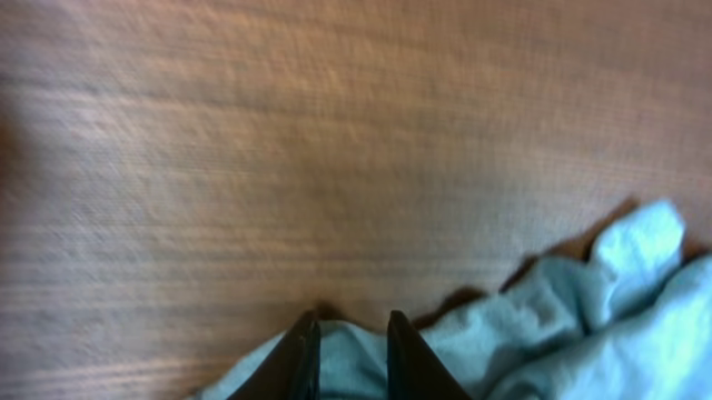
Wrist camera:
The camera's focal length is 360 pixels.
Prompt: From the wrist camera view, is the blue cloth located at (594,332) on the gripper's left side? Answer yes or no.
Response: no

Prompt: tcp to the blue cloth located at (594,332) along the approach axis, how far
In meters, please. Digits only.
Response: 0.017

